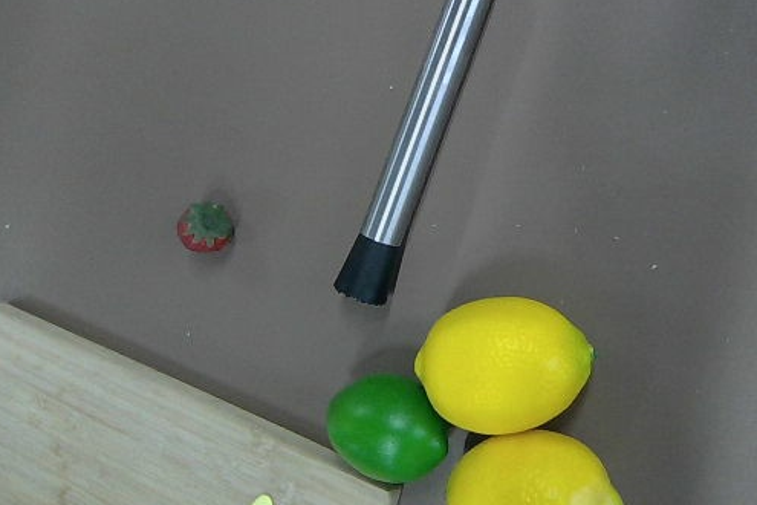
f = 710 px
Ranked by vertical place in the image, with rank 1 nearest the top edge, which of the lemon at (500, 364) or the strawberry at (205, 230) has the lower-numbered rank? the strawberry
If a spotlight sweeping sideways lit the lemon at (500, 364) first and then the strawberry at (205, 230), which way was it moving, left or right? left
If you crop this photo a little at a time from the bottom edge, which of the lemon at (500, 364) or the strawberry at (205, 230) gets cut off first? the lemon
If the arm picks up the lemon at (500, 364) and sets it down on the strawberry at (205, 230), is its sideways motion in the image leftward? yes
